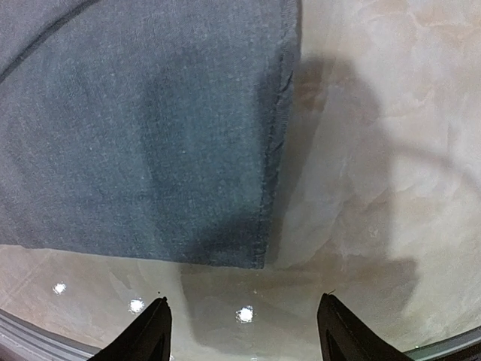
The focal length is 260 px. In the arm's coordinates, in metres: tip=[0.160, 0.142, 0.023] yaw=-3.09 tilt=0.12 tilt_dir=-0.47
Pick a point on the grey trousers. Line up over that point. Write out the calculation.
Grey trousers: at (144, 109)
Going straight down, the gripper lands at: (248, 285)
Gap right in the image ≈ -0.034 m
Gap up in the image ≈ 0.077 m
Image right, in the arm's axes = (cos(yaw), sin(yaw)) = (cos(-3.09), sin(-3.09)) = (-0.999, -0.052)
Image up, in the arm's axes = (-sin(yaw), cos(yaw)) = (0.052, -0.999)
Move = gap right * image right + gap up * image up = -0.034 * (-0.999, -0.052) + 0.077 * (0.052, -0.999) = (0.038, -0.075) m
Goal = tip + move = (0.160, 0.142) + (0.038, -0.075) = (0.198, 0.067) m
Distance to move = sqrt(0.038^2 + (-0.075)^2) = 0.084 m
Lined up before moving (within 0.02 m)? 0.084 >= 0.02, so no
